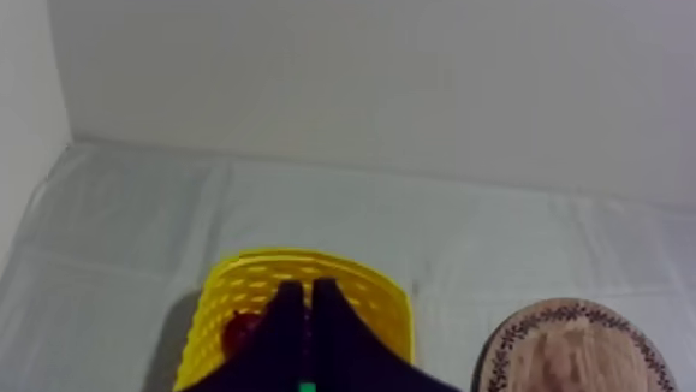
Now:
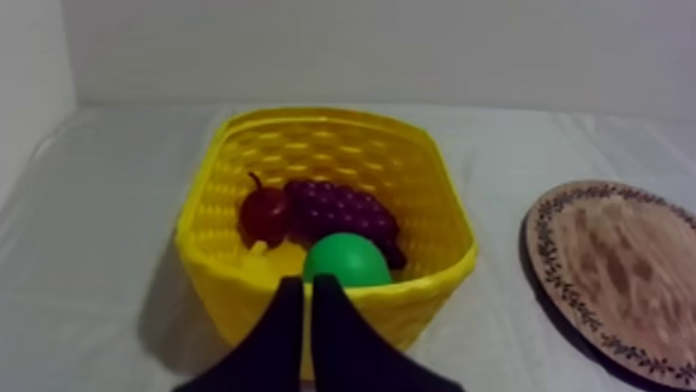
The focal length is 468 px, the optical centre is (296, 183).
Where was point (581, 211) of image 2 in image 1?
[543, 336]
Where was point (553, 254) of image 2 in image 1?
[501, 390]
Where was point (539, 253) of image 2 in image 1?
[488, 390]
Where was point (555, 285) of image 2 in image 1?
out of view
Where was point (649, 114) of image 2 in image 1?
[645, 201]
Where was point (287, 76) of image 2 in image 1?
[287, 135]
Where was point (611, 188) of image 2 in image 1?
[581, 308]
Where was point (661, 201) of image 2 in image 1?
[625, 326]
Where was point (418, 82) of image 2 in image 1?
[419, 155]
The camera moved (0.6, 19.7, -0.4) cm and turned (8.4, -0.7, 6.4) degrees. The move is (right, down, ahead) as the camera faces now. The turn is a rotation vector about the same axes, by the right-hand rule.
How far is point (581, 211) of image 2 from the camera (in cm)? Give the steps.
Same point in image 1: (543, 336)
Lens distortion: too large to triangulate
Depth by eye ~ 47.5 cm
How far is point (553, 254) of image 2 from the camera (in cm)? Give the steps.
Same point in image 1: (501, 390)
Lens distortion: too large to triangulate
Depth by eye ~ 41.6 cm
